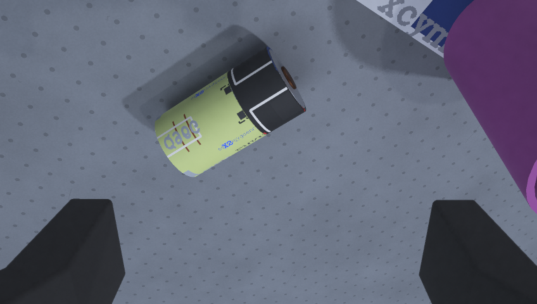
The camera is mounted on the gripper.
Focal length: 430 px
How far does the TCP still need to travel forward to reach the level of the battery @ (229, 114) (mm)?
=> 87 mm
Which way, and how far, should the hand shift sideways to be centered on the battery @ (229, 114) (mm)?
=> Left: 18 mm
Estimate how much forward motion is left before the fingertips come level with pixel (79, 83). Give it in mm.
=> 104 mm
What's the fingertip-to-target distance if the target is pixel (123, 140) (mm)?
=> 140 mm
which way to nudge the arm for pixel (79, 83), left or right
=> Left
how far ahead of the gripper tips is pixel (442, 175) along its axis
Give it in mm.
=> 163 mm
Where is pixel (79, 83) vertically relative to where my hand is pointing, in the wrist camera image (mm)?
=> Up: 7 mm
